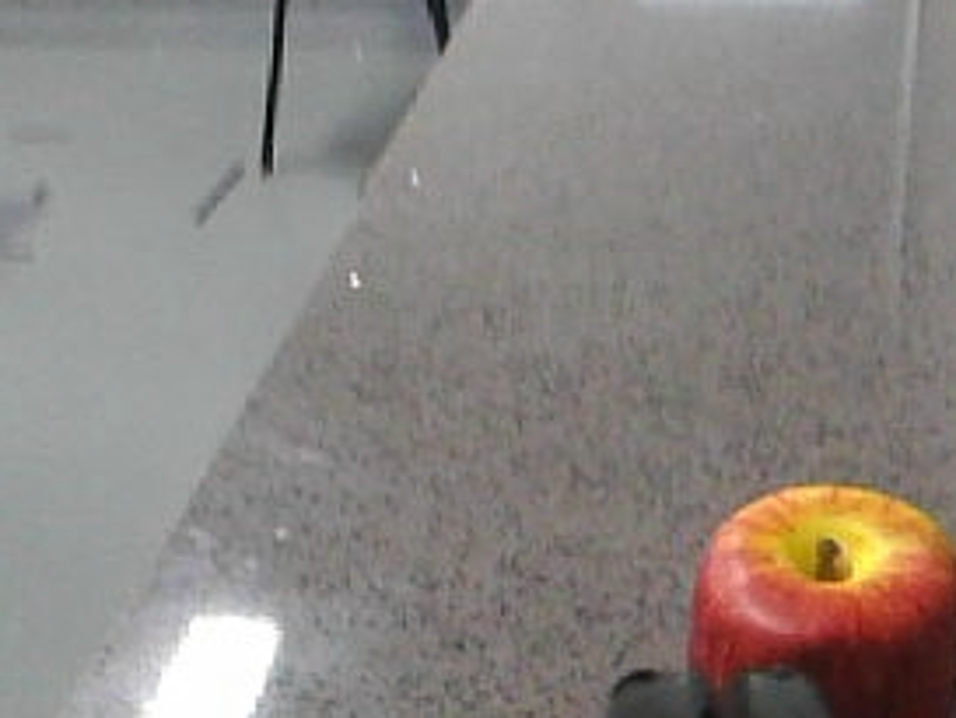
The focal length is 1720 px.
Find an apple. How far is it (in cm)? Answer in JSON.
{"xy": [828, 579], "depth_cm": 40.2}
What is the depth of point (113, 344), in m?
2.576
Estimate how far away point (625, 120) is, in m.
0.879
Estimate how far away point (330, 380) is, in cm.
61.3
